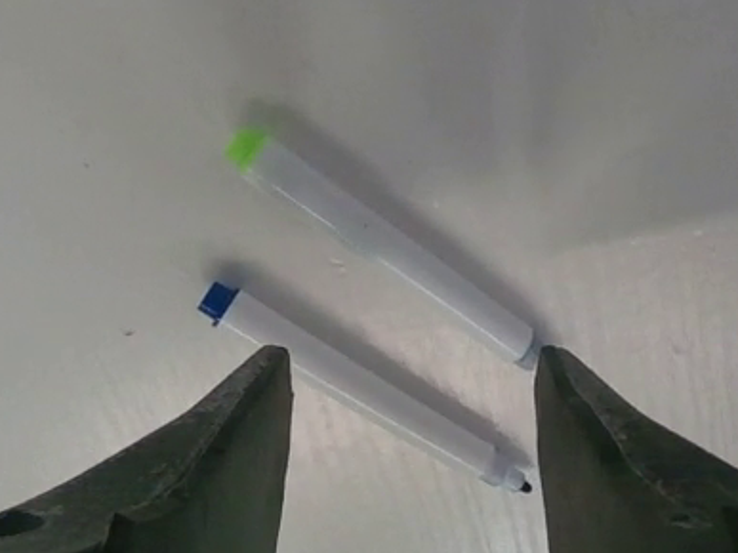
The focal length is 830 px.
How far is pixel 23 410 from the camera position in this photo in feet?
0.679

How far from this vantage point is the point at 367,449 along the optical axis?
195 mm

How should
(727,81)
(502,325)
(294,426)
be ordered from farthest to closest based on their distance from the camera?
(294,426) > (502,325) > (727,81)

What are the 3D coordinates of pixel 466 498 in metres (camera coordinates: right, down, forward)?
(0.024, 0.053, 0.197)

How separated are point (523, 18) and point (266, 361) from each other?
0.257 ft

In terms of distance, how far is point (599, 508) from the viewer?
0.093 m

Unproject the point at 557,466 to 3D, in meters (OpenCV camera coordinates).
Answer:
(0.028, 0.028, 0.121)

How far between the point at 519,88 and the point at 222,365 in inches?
3.60

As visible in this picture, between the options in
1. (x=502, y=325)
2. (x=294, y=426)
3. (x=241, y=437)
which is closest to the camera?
(x=241, y=437)

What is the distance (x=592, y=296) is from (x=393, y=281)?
0.138 ft

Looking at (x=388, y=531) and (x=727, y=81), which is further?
(x=388, y=531)

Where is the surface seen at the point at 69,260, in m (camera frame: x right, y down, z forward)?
(-0.066, -0.004, 0.187)

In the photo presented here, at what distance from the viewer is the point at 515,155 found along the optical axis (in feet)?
0.529

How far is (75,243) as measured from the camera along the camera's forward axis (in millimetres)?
185

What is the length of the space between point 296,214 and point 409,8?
4.8 cm

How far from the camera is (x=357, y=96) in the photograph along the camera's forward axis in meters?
0.162

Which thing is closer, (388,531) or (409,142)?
(409,142)

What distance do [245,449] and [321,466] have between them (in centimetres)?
9.7

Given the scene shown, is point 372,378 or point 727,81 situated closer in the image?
point 727,81

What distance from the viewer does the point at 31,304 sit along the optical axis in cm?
19.4

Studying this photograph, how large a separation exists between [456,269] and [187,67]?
0.223 feet

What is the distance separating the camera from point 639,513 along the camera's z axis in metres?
0.077

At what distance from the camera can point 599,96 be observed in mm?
154
